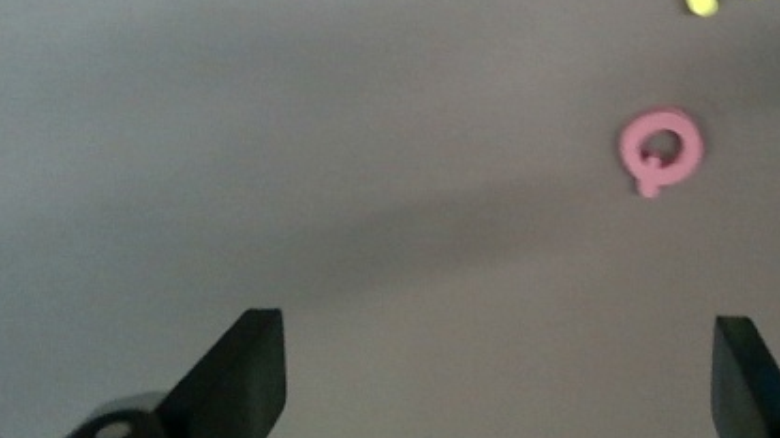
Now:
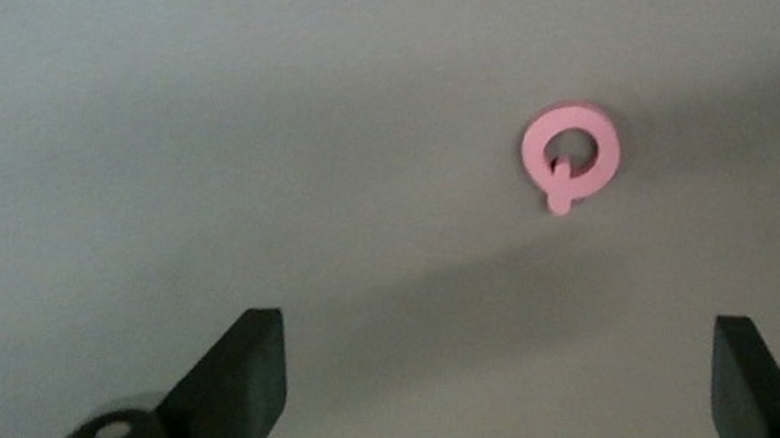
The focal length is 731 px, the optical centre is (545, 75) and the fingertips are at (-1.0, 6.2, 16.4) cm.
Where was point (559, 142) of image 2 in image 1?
[652, 140]
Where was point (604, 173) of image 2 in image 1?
[686, 167]
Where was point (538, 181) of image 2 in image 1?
[631, 169]
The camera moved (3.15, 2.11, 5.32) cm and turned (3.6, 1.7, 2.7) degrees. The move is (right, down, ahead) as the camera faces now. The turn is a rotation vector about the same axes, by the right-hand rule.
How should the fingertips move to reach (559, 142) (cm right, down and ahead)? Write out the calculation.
In image 1: (652, 140)
Lens distortion: small
With the camera's turn undone = (652, 140) rotated by (-3.6, -1.7, -2.7) degrees = (635, 182)
Shift in x = 635 - 559 = 76 px
Pixels from centre = 635 - 545 = 90 px
Depth = (focal length * move right - pixels from centre * move ahead) / shift = (731 * 3.15 - 90 * 5.32) / 76 = (2302.65 - 478.8) / 76 = 1823.85 / 76 = 24.0 cm
Right of the camera = (x - centre x) * depth / focal length = (559 - 545) * 24.0 / 731 = 0.5 cm
Down from the camera = (y - centre y) * depth / focal length = (142 - 75) * 24.0 / 731 = 2.2 cm
Offset = (right, down, depth) - fingertips = (0.5, 2.2, 24.0) - (-1.0, 6.2, 16.4) = (1.5, -4.0, 7.6) cm
Between the fingers? no
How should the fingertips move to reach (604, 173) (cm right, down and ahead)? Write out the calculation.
In image 1: (686, 167)
Lens distortion: small
With the camera's turn undone = (686, 167) rotated by (-3.6, -1.7, -2.7) degrees = (670, 207)
Shift in x = 670 - 604 = 66 px
Pixels from centre = 670 - 545 = 125 px
Depth = (focal length * move right - pixels from centre * move ahead) / shift = (731 * 3.15 - 125 * 5.32) / 66 = (2302.65 - 665) / 66 = 1637.65 / 66 = 24.8 cm
Right of the camera = (x - centre x) * depth / focal length = (604 - 545) * 24.8 / 731 = 2.0 cm
Down from the camera = (y - centre y) * depth / focal length = (173 - 75) * 24.8 / 731 = 3.3 cm
Offset = (right, down, depth) - fingertips = (2.0, 3.3, 24.8) - (-1.0, 6.2, 16.4) = (3.0, -2.9, 8.4) cm
Between the fingers? no
